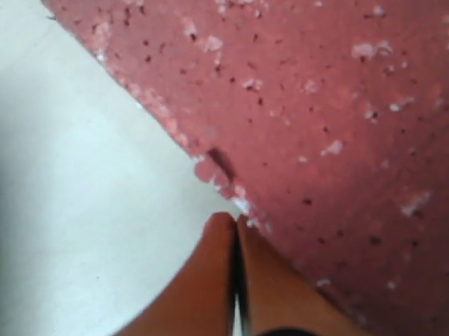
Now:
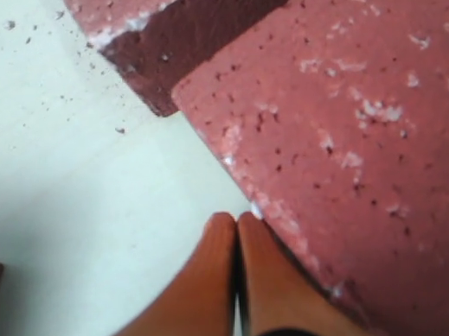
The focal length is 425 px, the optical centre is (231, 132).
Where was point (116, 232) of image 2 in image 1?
[68, 114]
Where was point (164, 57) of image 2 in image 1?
out of view
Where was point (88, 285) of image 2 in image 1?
[51, 163]
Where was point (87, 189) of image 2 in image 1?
[31, 79]
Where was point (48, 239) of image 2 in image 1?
[3, 130]
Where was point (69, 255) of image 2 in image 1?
[27, 141]
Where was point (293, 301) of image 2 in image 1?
on the gripper
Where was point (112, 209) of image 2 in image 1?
[59, 94]
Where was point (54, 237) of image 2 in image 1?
[9, 127]
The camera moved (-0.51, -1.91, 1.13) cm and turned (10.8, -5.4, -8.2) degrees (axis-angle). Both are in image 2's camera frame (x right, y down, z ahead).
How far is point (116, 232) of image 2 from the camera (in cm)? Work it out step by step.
In image 1: (68, 114)
Lens distortion: small
Corrected for the turn = (68, 114) rotated by (-10.8, 5.4, 8.2) degrees = (110, 174)
Shift in y = 174 − 232 = -58 px
Pixels from centre = 174 − 132 = 42 px
Depth = (focal length × move down − pixels from centre × move ahead) / shift = (425 × (-1.91) − 42 × 1.13) / (-58) = (-811.75 − 47.46) / (-58) = -859.21 / (-58) = 14.8 cm
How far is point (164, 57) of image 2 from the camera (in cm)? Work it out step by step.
In image 1: out of view, so can't triangulate
Estimated depth ≈ 13.3 cm
